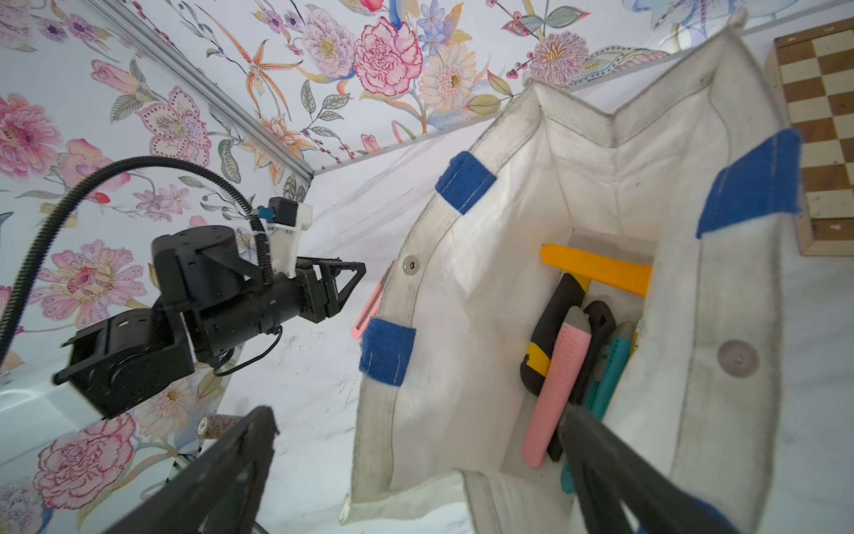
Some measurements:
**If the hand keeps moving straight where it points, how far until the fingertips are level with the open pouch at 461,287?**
16.7 centimeters

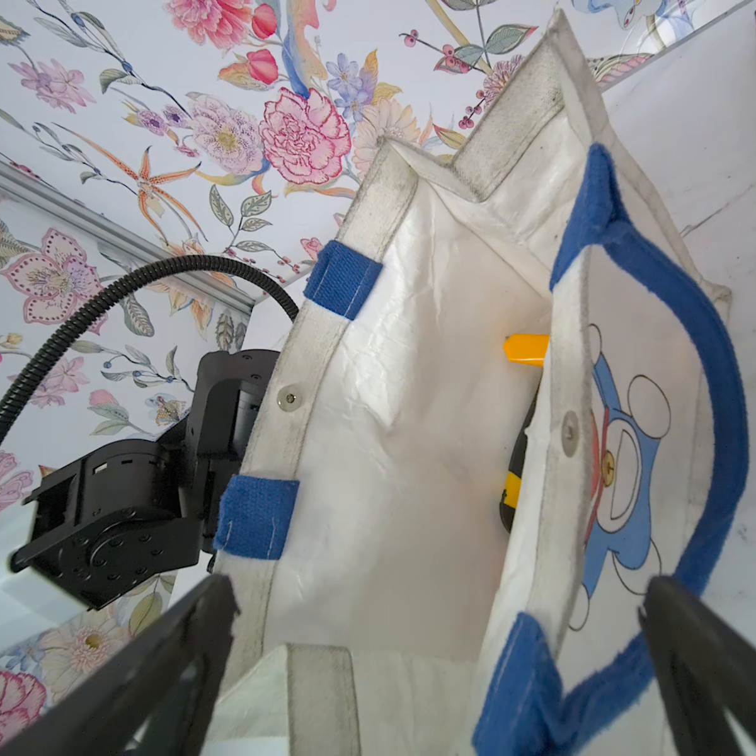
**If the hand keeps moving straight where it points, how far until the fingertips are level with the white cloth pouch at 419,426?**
19.7 centimeters

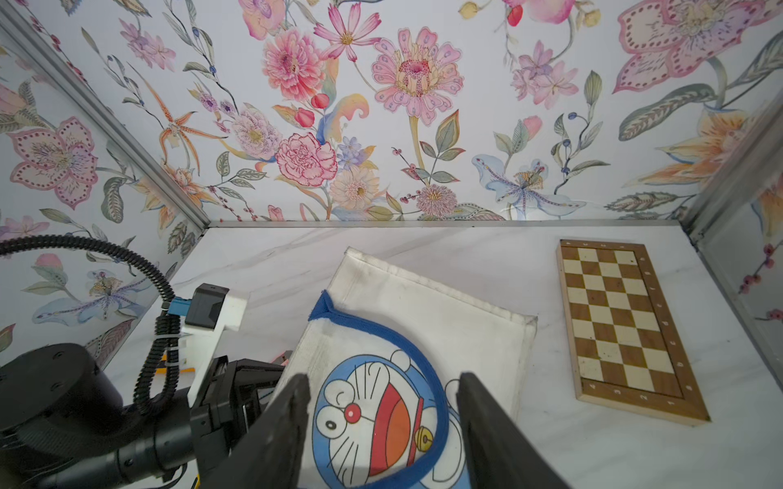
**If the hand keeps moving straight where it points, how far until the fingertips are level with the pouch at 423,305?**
15.5 centimeters

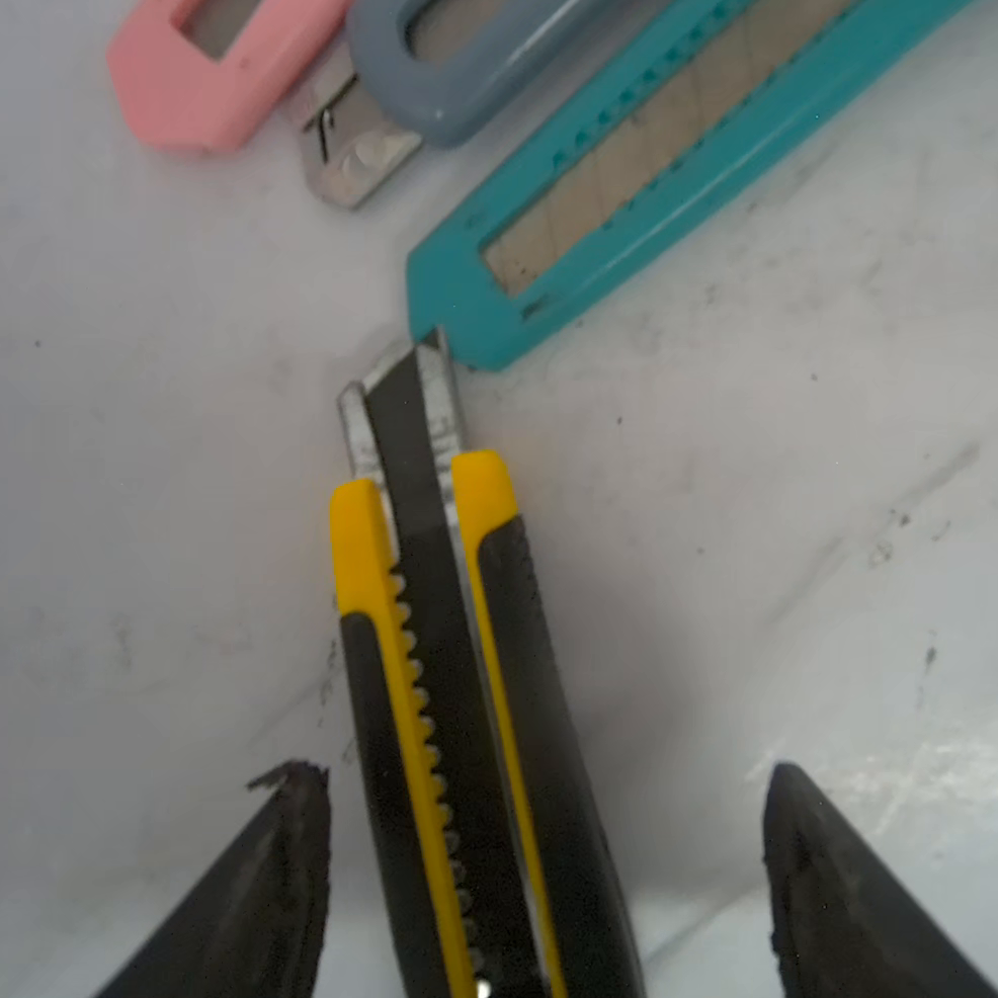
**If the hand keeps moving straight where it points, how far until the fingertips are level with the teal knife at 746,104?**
4.9 centimeters

